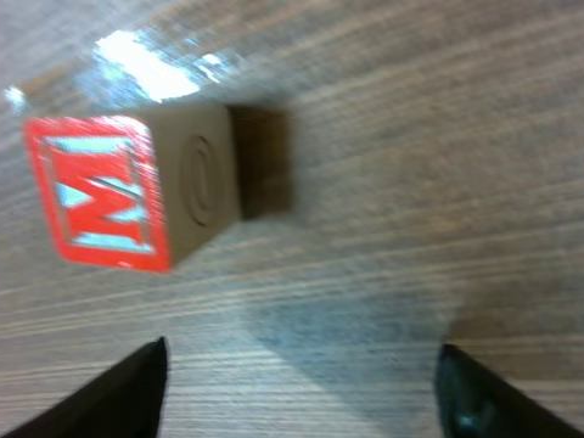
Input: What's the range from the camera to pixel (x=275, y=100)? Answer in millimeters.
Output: 90 millimeters
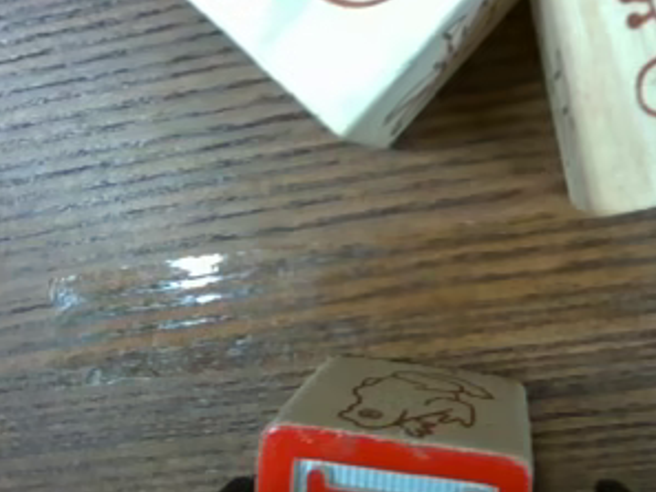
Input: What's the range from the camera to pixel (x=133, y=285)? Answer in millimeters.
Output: 116 millimeters
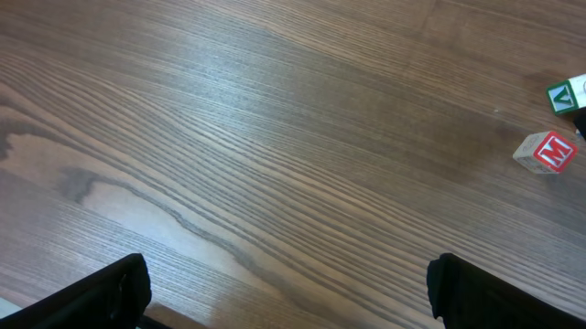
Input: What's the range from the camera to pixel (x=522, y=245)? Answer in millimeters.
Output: 302 millimeters
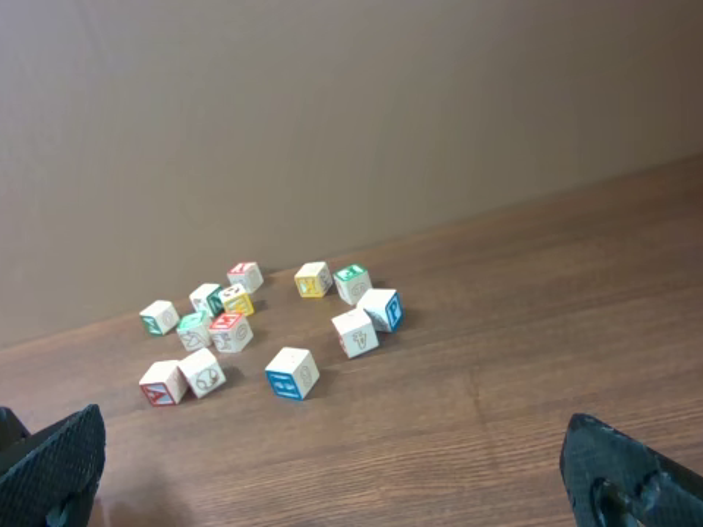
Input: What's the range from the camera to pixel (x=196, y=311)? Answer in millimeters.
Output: 582 millimeters
